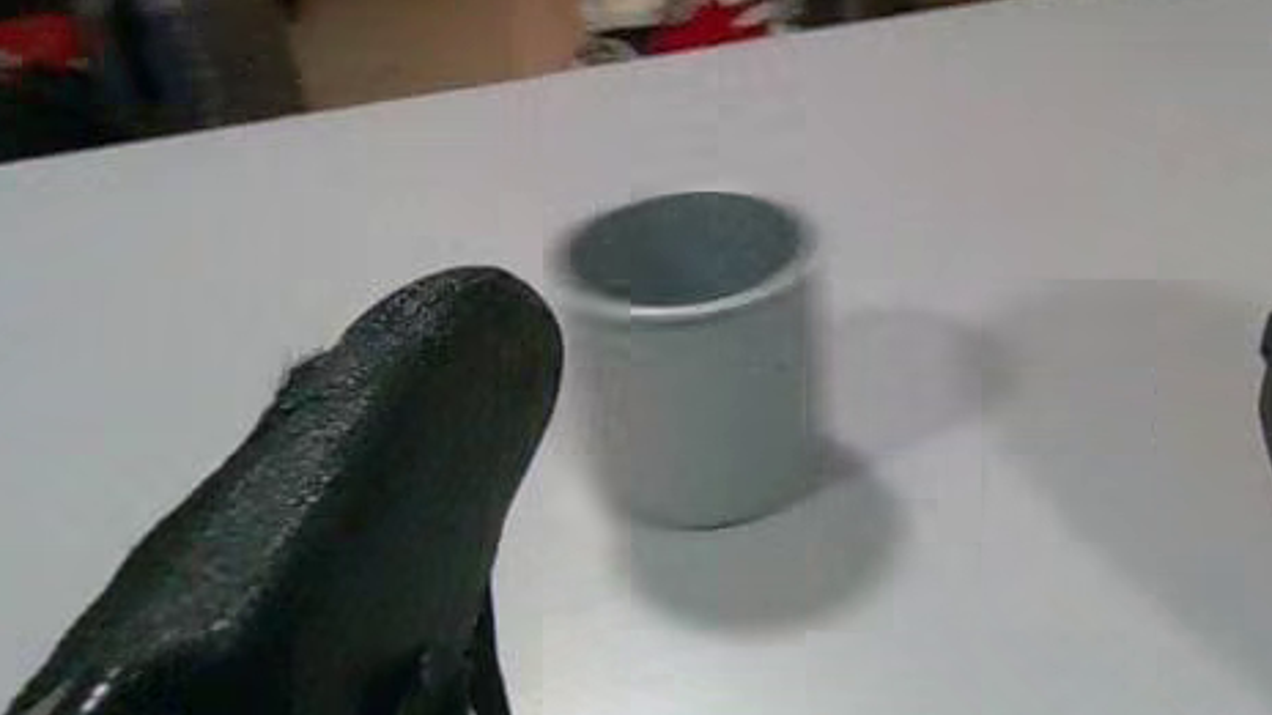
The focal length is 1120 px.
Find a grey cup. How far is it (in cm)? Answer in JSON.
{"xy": [692, 352], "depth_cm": 29.0}
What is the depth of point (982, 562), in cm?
30.3
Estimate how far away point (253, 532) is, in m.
0.063
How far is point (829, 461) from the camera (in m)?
0.346
